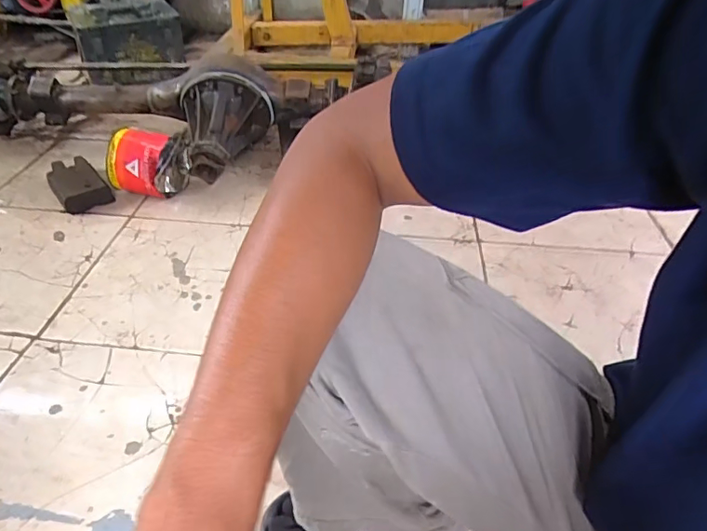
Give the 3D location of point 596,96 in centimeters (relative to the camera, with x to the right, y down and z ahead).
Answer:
(10.3, -7.2, 23.3)

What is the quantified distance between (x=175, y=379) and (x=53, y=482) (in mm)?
221

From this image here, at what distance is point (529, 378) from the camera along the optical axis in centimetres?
37.4

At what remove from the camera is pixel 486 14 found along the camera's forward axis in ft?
7.42

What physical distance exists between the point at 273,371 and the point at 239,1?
6.857 ft

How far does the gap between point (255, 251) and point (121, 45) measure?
5.887 ft

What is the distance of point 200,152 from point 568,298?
899 millimetres

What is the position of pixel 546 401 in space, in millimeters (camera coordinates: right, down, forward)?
(135, 96, 380)

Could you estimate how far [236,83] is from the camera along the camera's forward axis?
1.30 metres

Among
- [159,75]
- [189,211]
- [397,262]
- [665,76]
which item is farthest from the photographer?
[159,75]

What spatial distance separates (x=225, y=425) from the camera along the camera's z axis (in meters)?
0.24

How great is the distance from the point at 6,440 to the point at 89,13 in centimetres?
157.1

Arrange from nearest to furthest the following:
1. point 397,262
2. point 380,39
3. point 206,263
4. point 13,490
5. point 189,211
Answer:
point 397,262, point 13,490, point 206,263, point 189,211, point 380,39

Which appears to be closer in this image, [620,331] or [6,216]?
[620,331]

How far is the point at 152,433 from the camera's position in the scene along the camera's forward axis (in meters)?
0.75

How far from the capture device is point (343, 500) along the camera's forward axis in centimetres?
49.5

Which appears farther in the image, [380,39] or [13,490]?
[380,39]

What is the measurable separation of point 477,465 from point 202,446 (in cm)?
21.6

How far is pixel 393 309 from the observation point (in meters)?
0.35

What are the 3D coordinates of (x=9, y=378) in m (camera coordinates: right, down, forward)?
(-0.569, 0.187, 0.817)

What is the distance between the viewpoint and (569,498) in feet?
1.26

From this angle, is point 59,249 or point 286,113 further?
point 286,113

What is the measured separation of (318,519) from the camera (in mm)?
497
